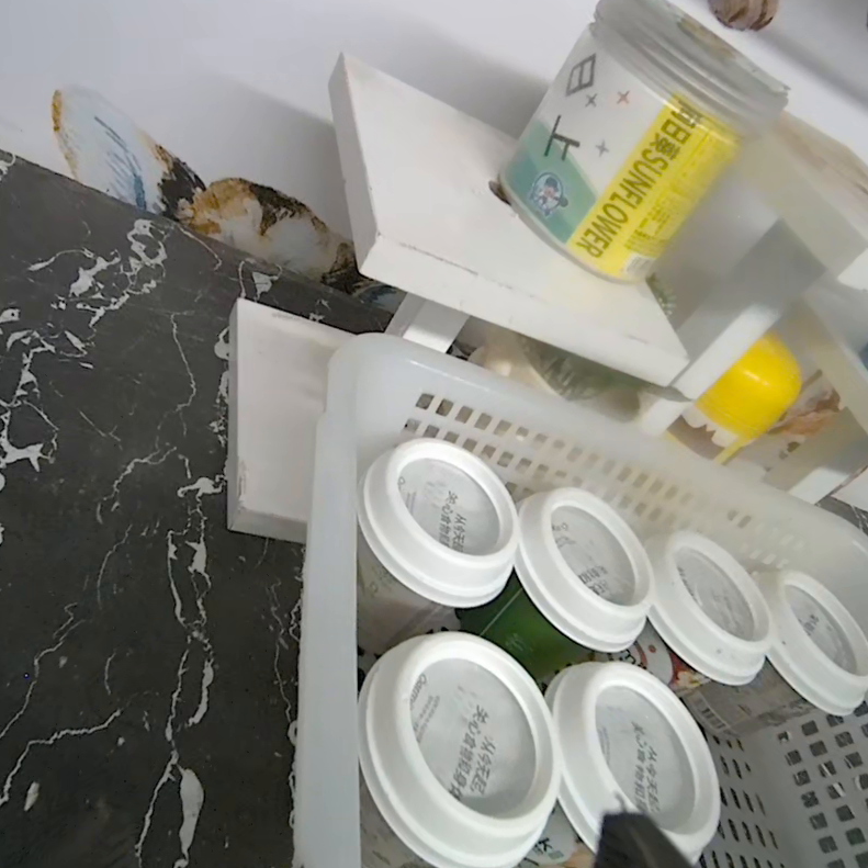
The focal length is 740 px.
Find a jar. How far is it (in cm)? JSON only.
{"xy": [653, 101], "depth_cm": 27.9}
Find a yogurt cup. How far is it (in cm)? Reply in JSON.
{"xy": [455, 732], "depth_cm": 23.9}
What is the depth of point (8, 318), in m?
0.37
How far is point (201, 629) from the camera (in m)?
0.31
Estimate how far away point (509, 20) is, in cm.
43.7
